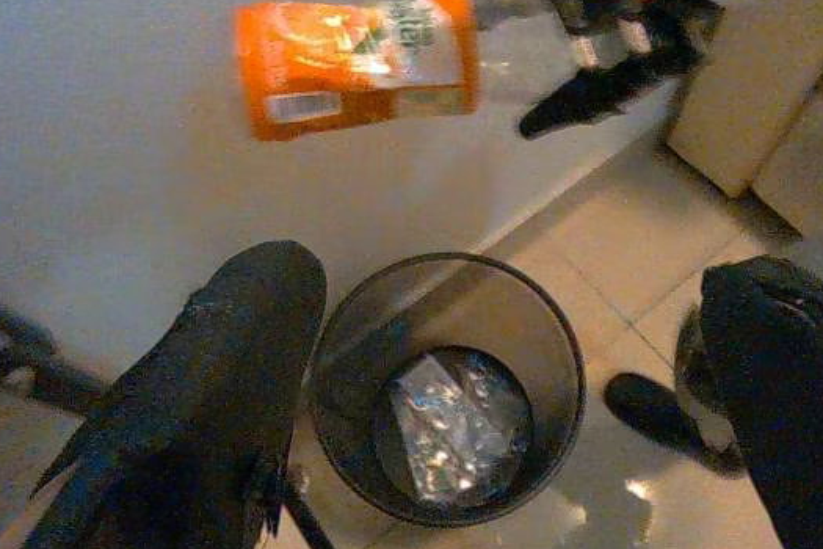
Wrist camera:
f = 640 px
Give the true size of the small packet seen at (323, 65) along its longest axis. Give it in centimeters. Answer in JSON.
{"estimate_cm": 9.6}
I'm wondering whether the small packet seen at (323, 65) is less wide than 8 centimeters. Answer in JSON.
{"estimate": true}
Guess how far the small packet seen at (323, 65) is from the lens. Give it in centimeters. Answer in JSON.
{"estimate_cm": 25.1}
